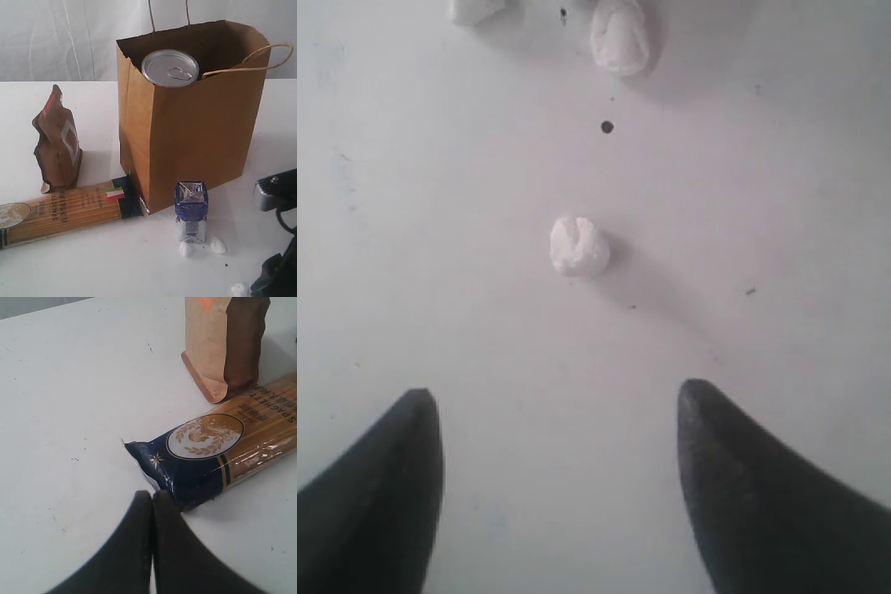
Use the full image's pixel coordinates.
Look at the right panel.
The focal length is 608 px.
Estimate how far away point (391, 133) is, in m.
0.226
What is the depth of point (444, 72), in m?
0.222
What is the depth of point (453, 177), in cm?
22.2
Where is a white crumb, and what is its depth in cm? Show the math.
Position in the image: (578, 245)
Edge pixels: (578, 276), (581, 216)
Apparent span = sqrt((581 - 578)^2 + (276 - 216)^2) = 60 px
Physical span ≈ 2.0 cm
Distance = focal length * physical span / apparent span = 608 * 2.0 / 60 = 20.3 cm
